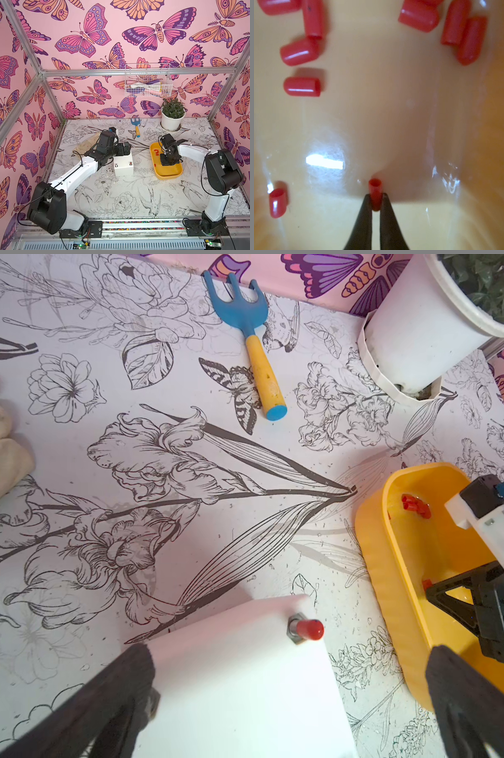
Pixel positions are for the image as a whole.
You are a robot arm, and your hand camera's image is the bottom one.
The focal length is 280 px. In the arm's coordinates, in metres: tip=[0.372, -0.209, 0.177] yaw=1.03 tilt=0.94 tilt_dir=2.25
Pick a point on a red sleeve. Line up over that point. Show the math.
Red sleeve: at (305, 628)
Going straight down, the gripper lands at: (244, 650)
Error right in the picture ≈ 0.027 m
Error up in the picture ≈ 0.010 m
Picture right, in the arm's axes = (cos(yaw), sin(yaw)) = (cos(1.03), sin(1.03)) = (0.515, 0.857)
Picture up, in the arm's axes = (-sin(yaw), cos(yaw)) = (-0.857, 0.515)
Move = error right · picture right + error up · picture up = 0.027 · (0.515, 0.857) + 0.010 · (-0.857, 0.515) = (0.005, 0.028) m
Target = tip + move = (0.372, -0.209) + (0.005, 0.028) = (0.377, -0.181) m
Distance to move = √(0.005² + 0.028²) = 0.028 m
Lined up to begin with (within 0.02 m)? 0.028 ≥ 0.02, so no
